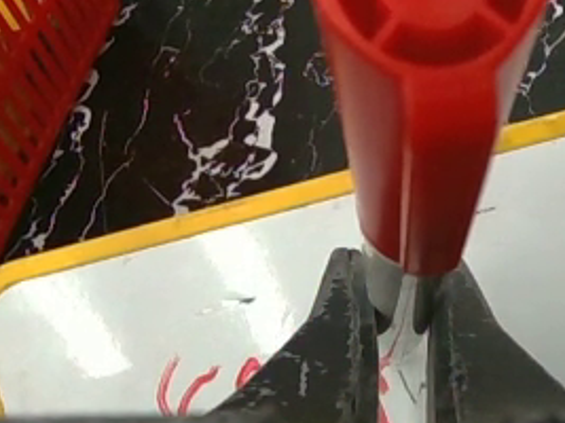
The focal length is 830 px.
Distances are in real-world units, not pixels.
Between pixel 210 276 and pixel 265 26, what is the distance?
36.1 cm

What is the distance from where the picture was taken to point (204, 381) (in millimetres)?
210

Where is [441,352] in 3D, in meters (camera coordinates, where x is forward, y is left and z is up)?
(0.105, -0.020, -0.018)

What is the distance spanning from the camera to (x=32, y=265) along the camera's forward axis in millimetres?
222

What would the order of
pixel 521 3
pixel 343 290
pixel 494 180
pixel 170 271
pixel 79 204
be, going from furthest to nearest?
1. pixel 79 204
2. pixel 170 271
3. pixel 494 180
4. pixel 343 290
5. pixel 521 3

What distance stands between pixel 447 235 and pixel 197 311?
13.8cm

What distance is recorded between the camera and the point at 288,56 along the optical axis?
1.681ft

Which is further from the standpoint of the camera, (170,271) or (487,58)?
(170,271)

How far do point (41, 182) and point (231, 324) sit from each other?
349 mm

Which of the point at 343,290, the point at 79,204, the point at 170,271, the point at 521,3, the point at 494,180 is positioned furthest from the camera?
the point at 79,204

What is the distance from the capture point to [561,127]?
0.176m

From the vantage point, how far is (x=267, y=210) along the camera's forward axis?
0.658ft

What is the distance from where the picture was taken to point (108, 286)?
0.215 metres

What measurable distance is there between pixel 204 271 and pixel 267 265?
0.016 meters

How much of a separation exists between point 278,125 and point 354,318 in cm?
37.0

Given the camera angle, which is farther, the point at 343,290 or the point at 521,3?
the point at 343,290

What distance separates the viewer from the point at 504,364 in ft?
0.309

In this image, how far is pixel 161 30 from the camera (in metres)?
0.583

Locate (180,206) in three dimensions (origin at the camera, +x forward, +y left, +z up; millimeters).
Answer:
(469, 54, 3)

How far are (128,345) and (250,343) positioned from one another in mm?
32

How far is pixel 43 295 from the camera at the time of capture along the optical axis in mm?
222

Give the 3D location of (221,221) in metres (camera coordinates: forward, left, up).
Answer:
(0.204, 0.014, -0.002)
